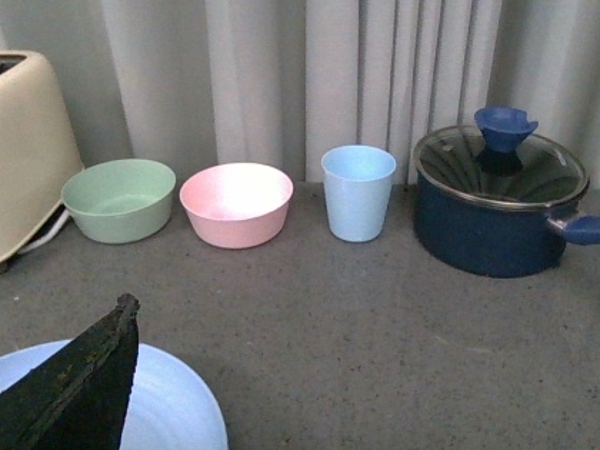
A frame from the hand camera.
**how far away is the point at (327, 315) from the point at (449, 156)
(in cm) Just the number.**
20.3

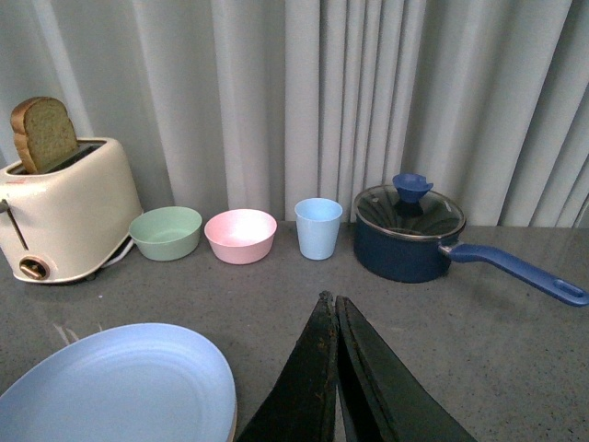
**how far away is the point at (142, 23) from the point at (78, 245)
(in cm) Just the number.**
32.6

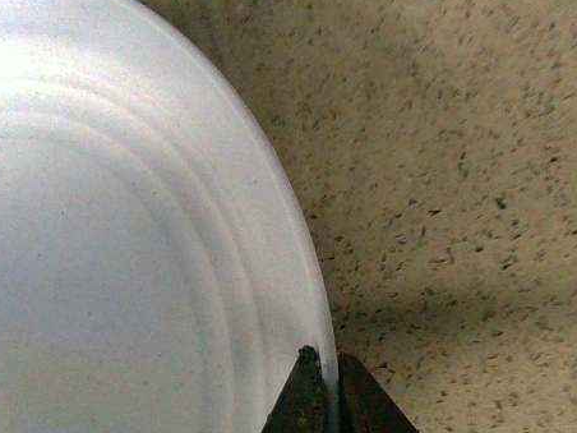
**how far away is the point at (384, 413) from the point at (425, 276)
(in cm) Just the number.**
7.8

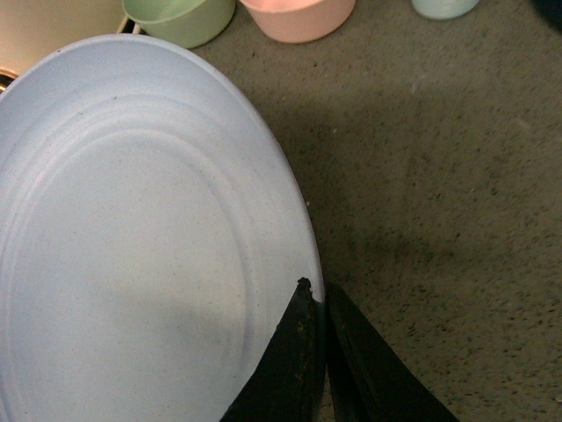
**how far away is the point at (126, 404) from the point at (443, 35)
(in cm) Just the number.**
32.7

